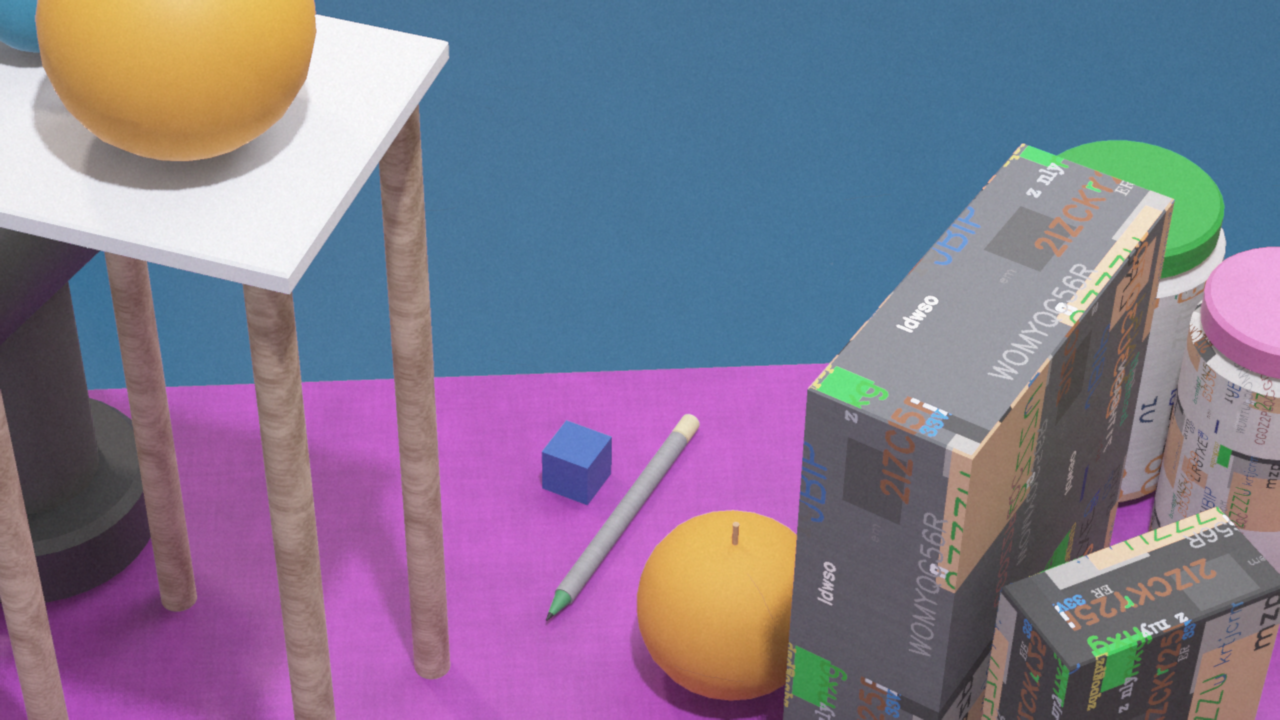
the cube at (576, 462) width, estimated (inches): 1.2
depth at the pen at (623, 514) (inches): 42.9
depth of the box at (970, 440) (inches): 32.3
